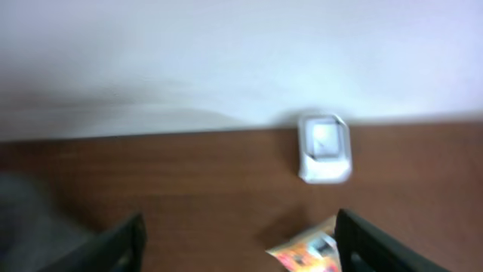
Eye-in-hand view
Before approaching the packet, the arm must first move 0.110 meters right and 0.289 meters down.
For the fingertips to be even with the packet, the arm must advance 0.214 meters.
